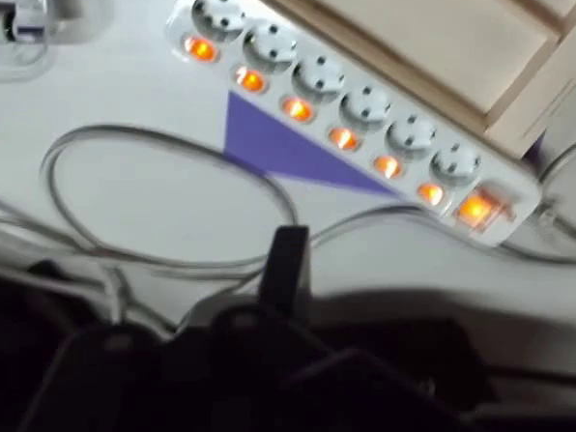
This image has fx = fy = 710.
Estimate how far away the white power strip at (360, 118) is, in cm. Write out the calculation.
Actual span: about 31.0 cm
Edge pixels: (178, 1), (521, 221)
Apparent span = sqrt((521 - 178)^2 + (221 - 1)^2) = 407 px
Depth = focal length * actual span / apparent span = 710 * 31.0 / 407 = 54.1 cm
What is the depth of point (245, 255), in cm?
65.1
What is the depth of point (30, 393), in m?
0.635
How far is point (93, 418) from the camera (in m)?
0.090
